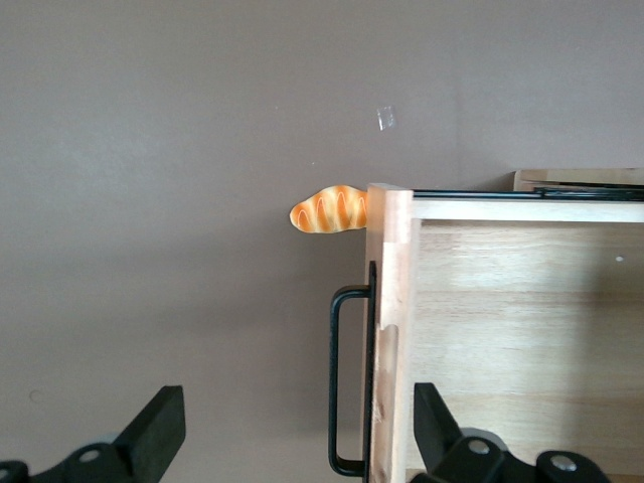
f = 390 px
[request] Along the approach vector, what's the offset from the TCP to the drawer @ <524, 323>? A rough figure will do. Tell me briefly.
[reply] Approximately 191 mm.
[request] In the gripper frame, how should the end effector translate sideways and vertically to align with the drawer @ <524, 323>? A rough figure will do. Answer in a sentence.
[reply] It's 199 mm right and 51 mm down in the gripper's frame.
